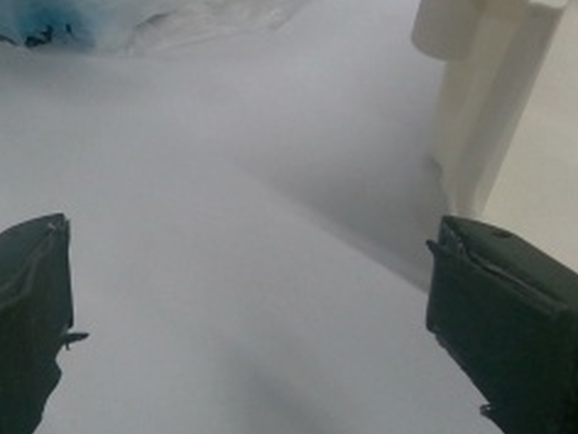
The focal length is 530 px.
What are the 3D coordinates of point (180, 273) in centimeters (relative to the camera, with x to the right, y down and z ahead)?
(-3.6, 1.8, 16.9)

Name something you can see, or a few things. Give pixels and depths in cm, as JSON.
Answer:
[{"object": "tray", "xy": [495, 38], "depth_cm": 13.8}]

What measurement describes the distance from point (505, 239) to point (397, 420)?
0.242 ft

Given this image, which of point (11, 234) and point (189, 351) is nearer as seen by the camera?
point (11, 234)

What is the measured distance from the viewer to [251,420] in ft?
0.466

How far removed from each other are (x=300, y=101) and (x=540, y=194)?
0.096 meters

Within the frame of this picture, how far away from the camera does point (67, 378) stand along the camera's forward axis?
14.3 cm

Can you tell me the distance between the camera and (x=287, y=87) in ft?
0.771

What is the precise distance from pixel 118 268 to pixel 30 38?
14.2 cm

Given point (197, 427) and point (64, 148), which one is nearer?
point (197, 427)

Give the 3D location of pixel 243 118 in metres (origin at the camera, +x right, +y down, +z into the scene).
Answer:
(-0.019, -0.040, 0.220)

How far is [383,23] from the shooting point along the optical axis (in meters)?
0.272

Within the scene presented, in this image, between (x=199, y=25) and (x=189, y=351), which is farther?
(x=199, y=25)

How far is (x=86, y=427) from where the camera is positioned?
13.5cm

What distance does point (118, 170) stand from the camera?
196mm

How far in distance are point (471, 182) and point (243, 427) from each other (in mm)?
89

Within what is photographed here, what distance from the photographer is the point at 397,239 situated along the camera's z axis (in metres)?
0.186

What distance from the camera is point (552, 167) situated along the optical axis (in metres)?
0.212
